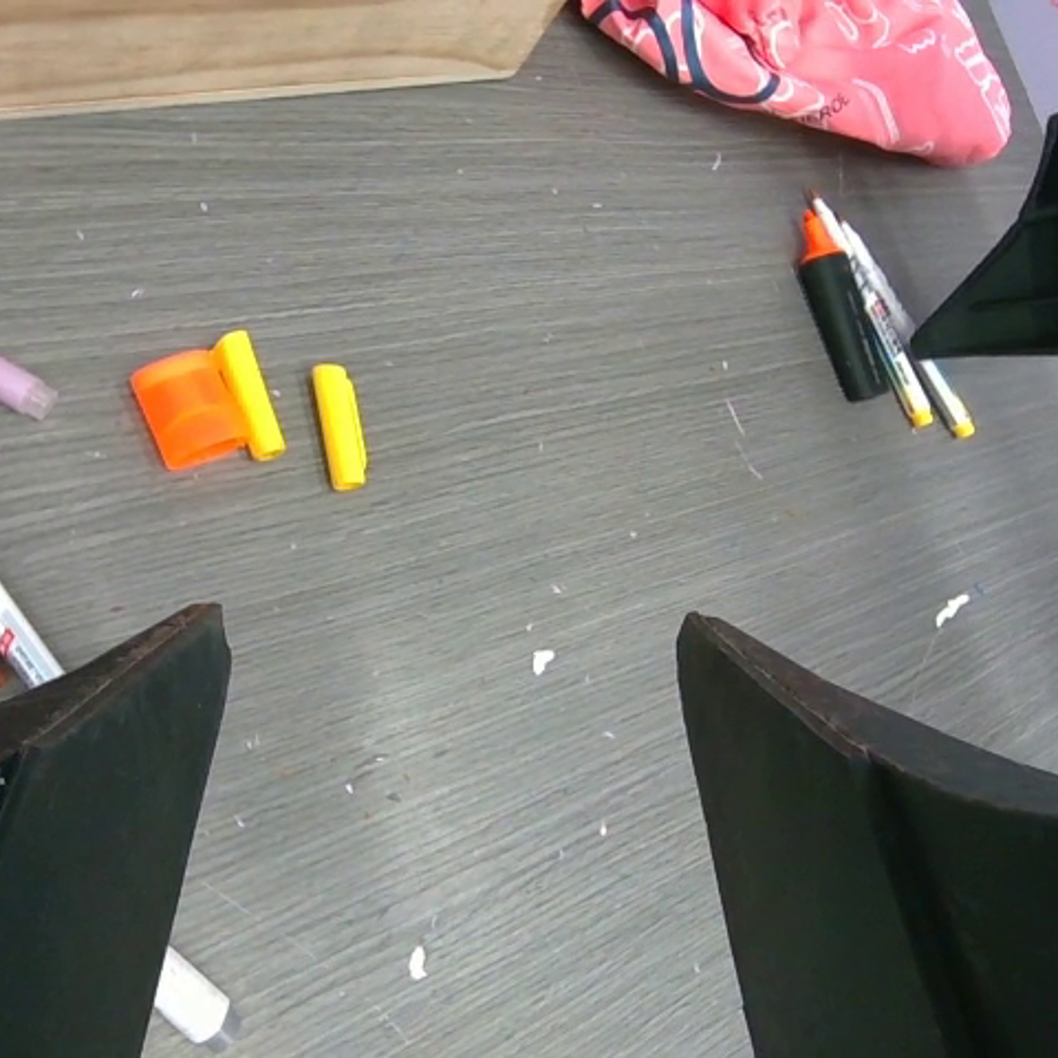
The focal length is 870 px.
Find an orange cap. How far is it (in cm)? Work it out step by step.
Position in the image: (181, 391)
Edges: (168, 358), (212, 459)
Size in pixels = sqrt((212 - 168)^2 + (459 - 358)^2) = 110 px
Real size: about 3.3 cm
Distance = focal length * real size / size in pixels = 870 * 3.3 / 110 = 26.1 cm
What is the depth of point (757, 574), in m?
0.366
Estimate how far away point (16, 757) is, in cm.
8.2
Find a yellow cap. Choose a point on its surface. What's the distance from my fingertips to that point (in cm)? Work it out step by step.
Where the fingertips would meet: pixel (450, 630), depth: about 14.9 cm
Yellow cap: pixel (342, 435), depth: about 28.6 cm
Forward = object depth - fingertip depth = 28.6 - 14.9 = 13.7 cm
Right of the fingertips: about -3.8 cm
Down from the fingertips: about -4.9 cm
Total distance = sqrt(forward^2 + right^2 + down^2) = sqrt(13.7^2 + (-3.8)^2 + (-4.9)^2) = 15.0 cm
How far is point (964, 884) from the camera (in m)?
0.066
